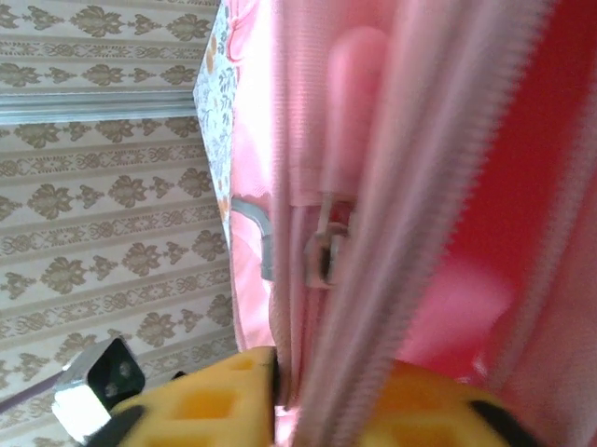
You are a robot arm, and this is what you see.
distance from camera to pixel column 271, row 378? (in cm) Tell me briefly.

7.3 cm from the camera.

Is pixel column 186, row 179 less than 200 cm out from the lens? Return a boolean.

true

What depth would a depth sensor at the camera report for pixel column 60, row 31? (in cm) Tell me briefly.

About 54.4 cm.

Say the depth of pixel column 147, row 320. (in cm) Answer in a sentence.

It's roughly 70.5 cm from the lens.

which is nearer, pixel column 122, row 321 or pixel column 172, row 113
Answer in a sentence.

Pixel column 122, row 321 is closest.

Tell me the distance between the camera and pixel column 42, row 49. (in cm) Tell me briefly.

Somewhere near 57.0 cm.

